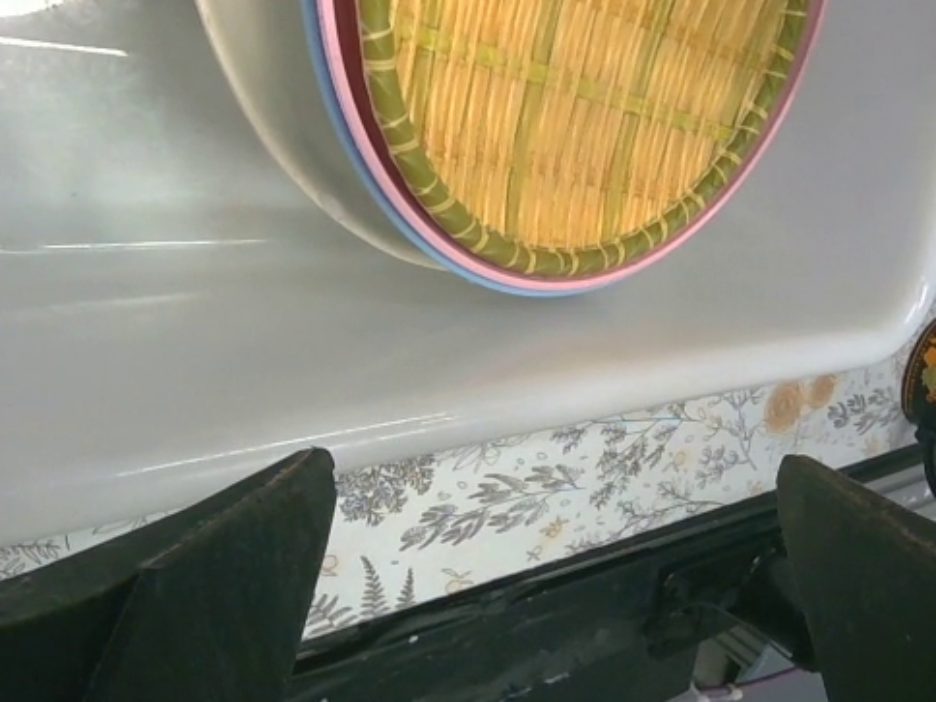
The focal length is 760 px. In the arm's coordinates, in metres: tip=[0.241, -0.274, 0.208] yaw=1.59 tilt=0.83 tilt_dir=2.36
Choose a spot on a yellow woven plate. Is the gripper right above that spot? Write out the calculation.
Yellow woven plate: at (579, 68)
Where the gripper would land: (272, 307)
Offset right in the picture ≈ 0.086 m
Offset up in the picture ≈ 0.080 m
Picture right, in the arm's axes = (cos(yaw), sin(yaw)) = (cos(1.59), sin(1.59)) = (-0.019, 1.000)
Picture up, in the arm's axes = (-sin(yaw), cos(yaw)) = (-1.000, -0.019)
Move = offset right × picture right + offset up × picture up = 0.086 × (-0.019, 1.000) + 0.080 × (-1.000, -0.019) = (-0.082, 0.084) m
Goal = tip + move = (0.241, -0.274) + (-0.082, 0.084) = (0.159, -0.190) m
Length of the move = √((-0.082)² + 0.084²) = 0.117 m
Lined up (within 0.02 m)? 0.117 ≥ 0.02, so no
